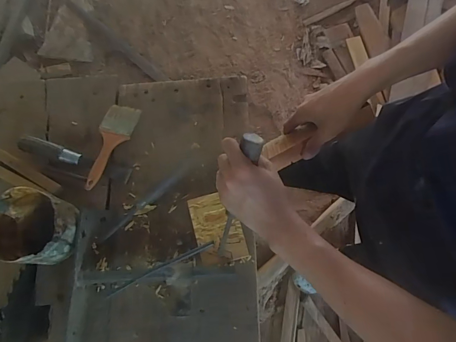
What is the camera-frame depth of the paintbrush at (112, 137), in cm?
68.0
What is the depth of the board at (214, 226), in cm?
61.4
